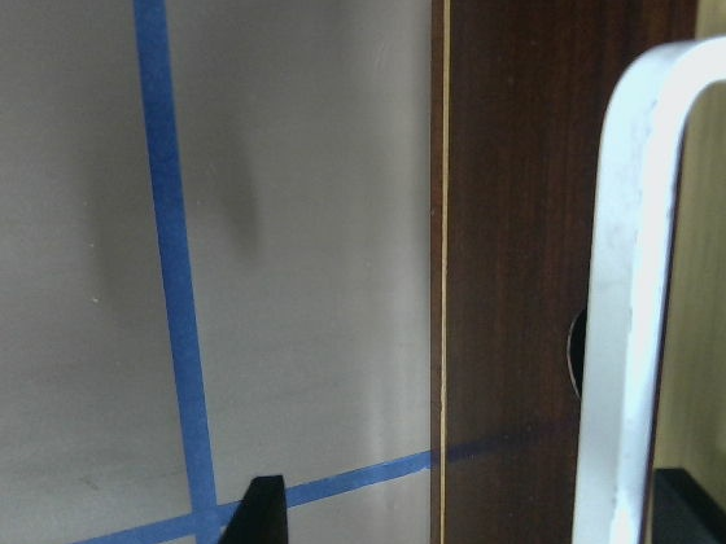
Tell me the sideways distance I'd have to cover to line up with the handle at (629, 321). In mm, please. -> 28 millimetres right
